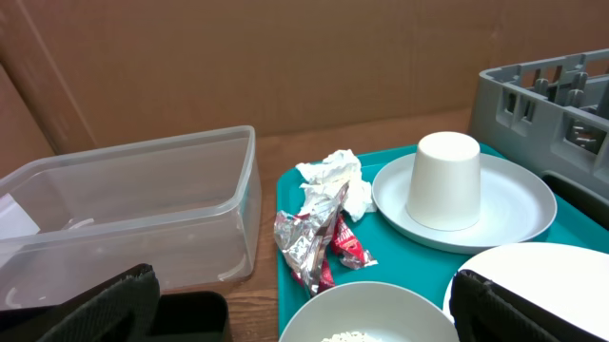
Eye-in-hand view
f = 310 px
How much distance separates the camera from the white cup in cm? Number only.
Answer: 30.8
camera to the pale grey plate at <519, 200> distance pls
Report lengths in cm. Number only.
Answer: 34.3
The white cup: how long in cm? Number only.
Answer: 10.2
